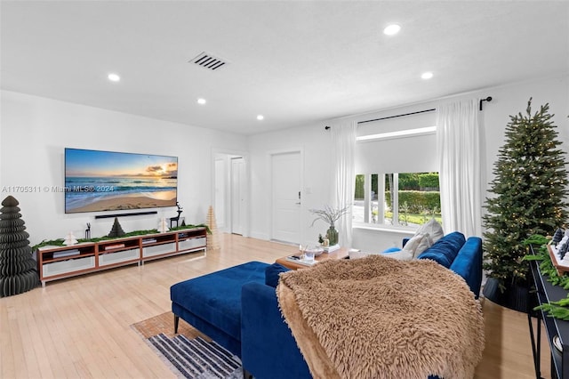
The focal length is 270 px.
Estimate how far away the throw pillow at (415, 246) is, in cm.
228.8
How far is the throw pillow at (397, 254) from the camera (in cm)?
217.4
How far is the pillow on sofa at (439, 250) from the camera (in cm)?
209.5
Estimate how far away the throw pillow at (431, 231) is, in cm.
265.2
